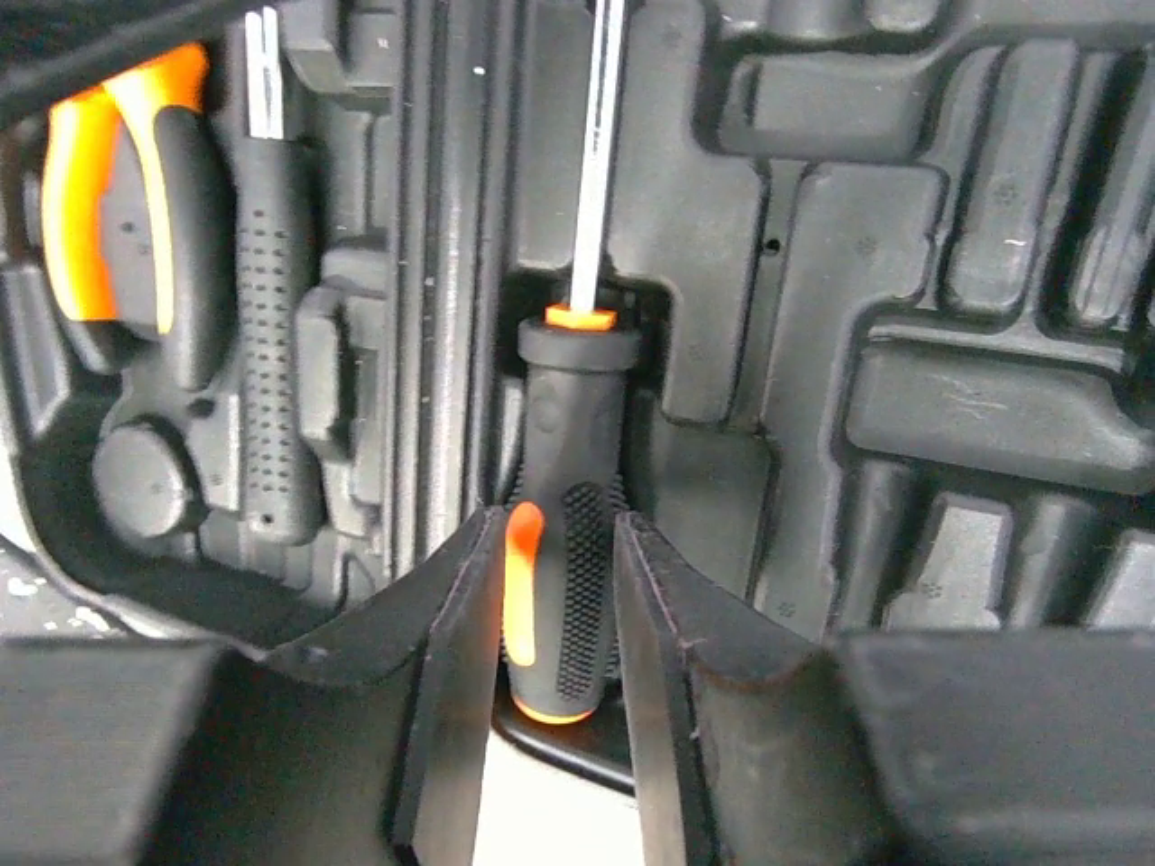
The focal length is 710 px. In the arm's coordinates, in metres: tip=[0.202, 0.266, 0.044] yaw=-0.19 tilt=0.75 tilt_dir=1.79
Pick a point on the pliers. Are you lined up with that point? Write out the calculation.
Pliers: at (78, 202)
Going straight down, the gripper lands at: (564, 520)
Offset right in the picture: about -0.139 m
Offset up in the picture: about 0.073 m
Picture right, in the arm's axes = (cos(yaw), sin(yaw)) = (cos(-0.19), sin(-0.19)) = (0.982, -0.189)
Picture up, in the arm's axes = (-sin(yaw), cos(yaw)) = (0.189, 0.982)
Move = offset right * picture right + offset up * picture up = -0.139 * (0.982, -0.189) + 0.073 * (0.189, 0.982) = (-0.123, 0.098) m
Goal = tip + move = (0.202, 0.266) + (-0.123, 0.098) = (0.079, 0.364) m
Distance to move = sqrt((-0.123)^2 + 0.098^2) = 0.157 m
Lined up (within 0.02 m)? 0.157 >= 0.02, so no
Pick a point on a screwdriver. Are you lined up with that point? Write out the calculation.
Screwdriver: at (563, 424)
Going straight down, the gripper lands at: (564, 520)
Offset right in the picture: about 0.001 m
Offset up in the picture: about 0.021 m
Picture right, in the arm's axes = (cos(yaw), sin(yaw)) = (cos(-0.19), sin(-0.19)) = (0.982, -0.189)
Picture up, in the arm's axes = (-sin(yaw), cos(yaw)) = (0.189, 0.982)
Move = offset right * picture right + offset up * picture up = 0.001 * (0.982, -0.189) + 0.021 * (0.189, 0.982) = (0.005, 0.020) m
Goal = tip + move = (0.202, 0.266) + (0.005, 0.020) = (0.207, 0.286) m
Distance to move = sqrt(0.005^2 + 0.020^2) = 0.021 m
Lined up (within 0.02 m)? 0.021 >= 0.02, so no
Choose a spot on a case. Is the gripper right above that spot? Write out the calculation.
Case: at (939, 415)
Going straight down, the gripper lands at: (564, 520)
Offset right in the picture: about 0.073 m
Offset up in the picture: about 0.024 m
Picture right, in the arm's axes = (cos(yaw), sin(yaw)) = (cos(-0.19), sin(-0.19)) = (0.982, -0.189)
Picture up, in the arm's axes = (-sin(yaw), cos(yaw)) = (0.189, 0.982)
Move = offset right * picture right + offset up * picture up = 0.073 * (0.982, -0.189) + 0.024 * (0.189, 0.982) = (0.076, 0.010) m
Goal = tip + move = (0.202, 0.266) + (0.076, 0.010) = (0.278, 0.276) m
Distance to move = sqrt(0.076^2 + 0.010^2) = 0.077 m
Lined up (within 0.02 m)? 0.077 >= 0.02, so no
